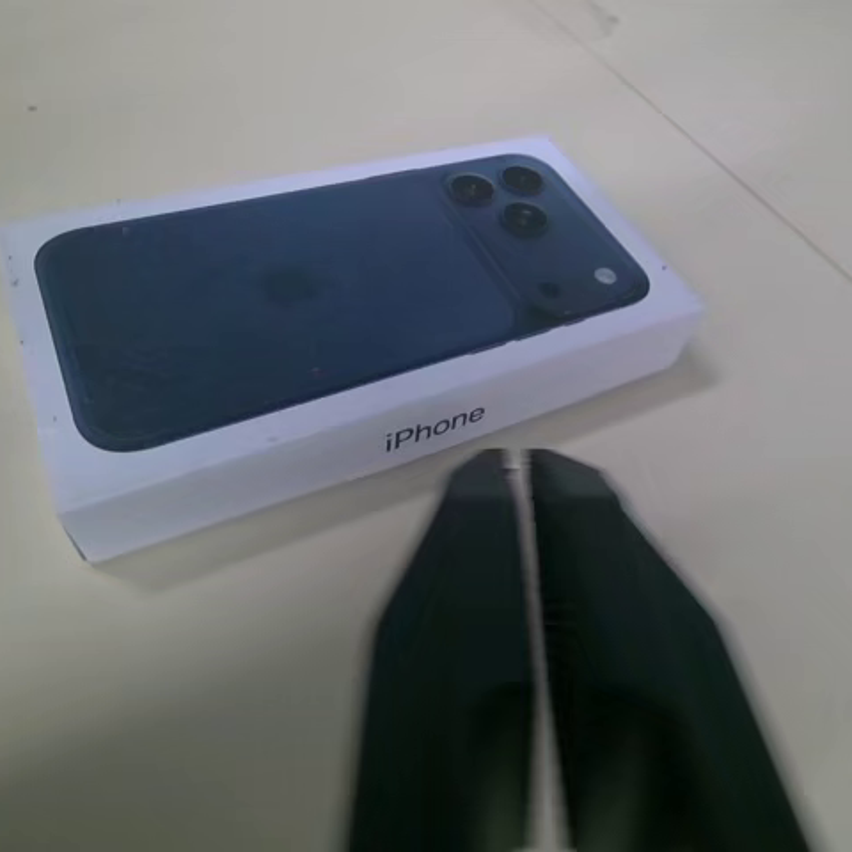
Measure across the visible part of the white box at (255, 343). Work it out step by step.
Actual size ≈ 17.6 cm
Edges: (30, 398), (653, 249)
Size in pixels = √((653 - 30)² + (398 - 249)²) = 641 px
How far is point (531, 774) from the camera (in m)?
0.07
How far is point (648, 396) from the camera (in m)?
0.22
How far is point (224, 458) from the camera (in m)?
0.15
